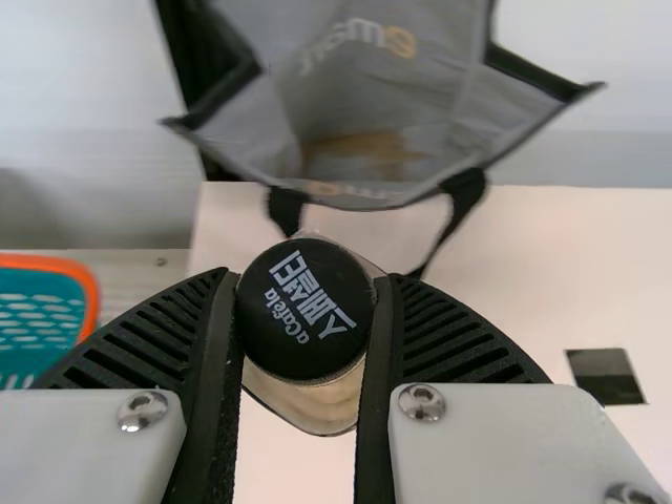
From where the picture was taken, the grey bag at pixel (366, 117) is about 57.4 cm away.
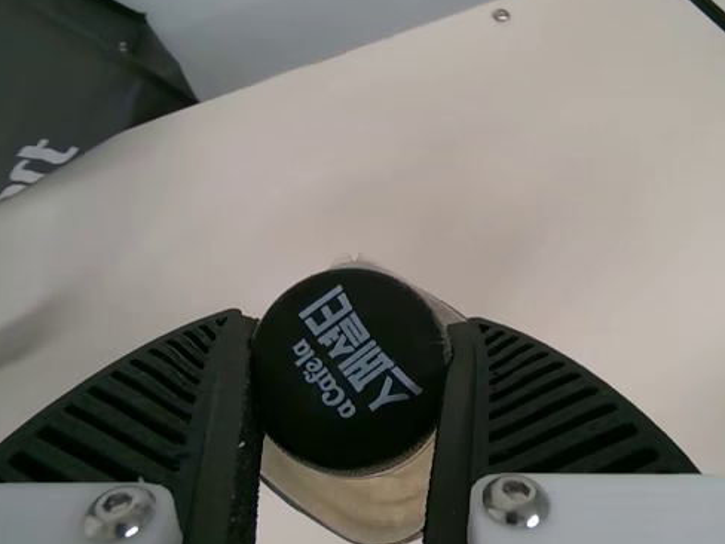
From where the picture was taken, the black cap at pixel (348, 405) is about 10.7 cm away.
